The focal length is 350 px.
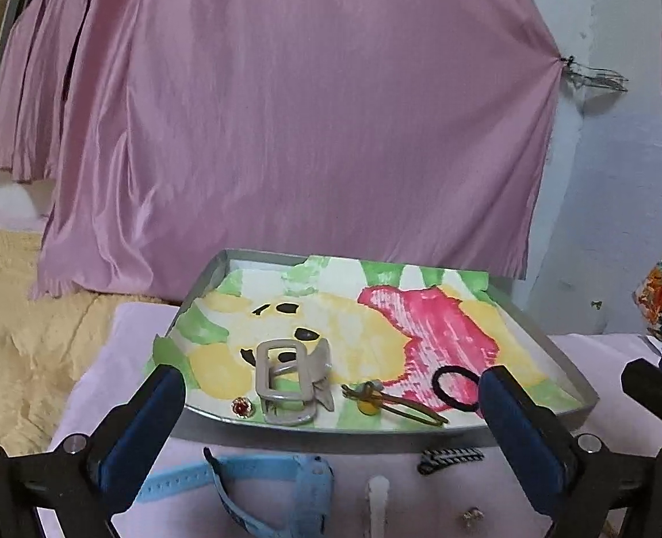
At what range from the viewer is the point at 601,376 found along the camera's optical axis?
326 millimetres

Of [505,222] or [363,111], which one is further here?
[505,222]

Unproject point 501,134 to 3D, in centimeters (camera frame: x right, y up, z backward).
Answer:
(56.8, 44.6, -102.0)

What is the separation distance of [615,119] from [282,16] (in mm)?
1247

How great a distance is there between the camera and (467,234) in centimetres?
110.4

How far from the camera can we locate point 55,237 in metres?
0.77

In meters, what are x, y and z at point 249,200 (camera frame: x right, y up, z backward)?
(-0.226, 0.189, -0.950)

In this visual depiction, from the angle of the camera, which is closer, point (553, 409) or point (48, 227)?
point (553, 409)

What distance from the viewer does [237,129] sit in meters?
0.89

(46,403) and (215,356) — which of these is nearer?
(215,356)

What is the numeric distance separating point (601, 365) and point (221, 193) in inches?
36.35

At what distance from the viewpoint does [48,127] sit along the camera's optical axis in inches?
35.50

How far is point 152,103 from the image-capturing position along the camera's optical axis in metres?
0.78

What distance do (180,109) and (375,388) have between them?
879 mm

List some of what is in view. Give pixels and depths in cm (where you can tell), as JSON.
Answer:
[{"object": "pink curtain", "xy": [309, 96], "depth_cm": 90.9}, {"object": "white hair clip", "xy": [377, 519], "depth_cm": 16.2}, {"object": "red stud", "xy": [242, 407], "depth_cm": 21.4}, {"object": "yellow-beaded tie", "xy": [392, 401]}, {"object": "blue watch", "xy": [274, 502], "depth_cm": 16.5}, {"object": "tray", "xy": [539, 346], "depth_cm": 32.9}]

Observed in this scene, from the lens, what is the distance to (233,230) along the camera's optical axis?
36.86 inches

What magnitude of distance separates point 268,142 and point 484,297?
2.388 ft

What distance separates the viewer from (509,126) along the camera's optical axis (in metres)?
1.01
